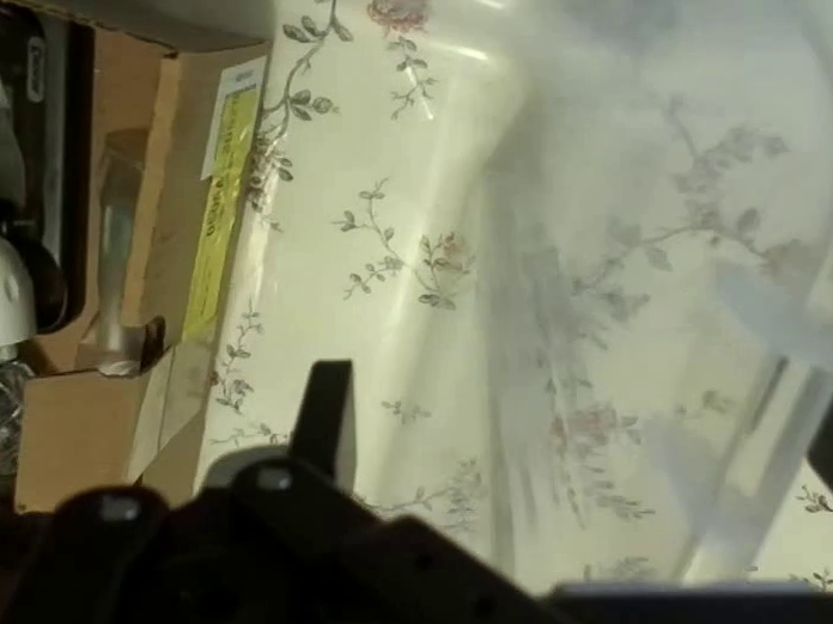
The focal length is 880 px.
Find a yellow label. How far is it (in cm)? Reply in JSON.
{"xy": [241, 80], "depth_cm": 33.2}
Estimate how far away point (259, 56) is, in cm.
34.9
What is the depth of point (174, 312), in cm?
33.5
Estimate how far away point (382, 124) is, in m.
0.373
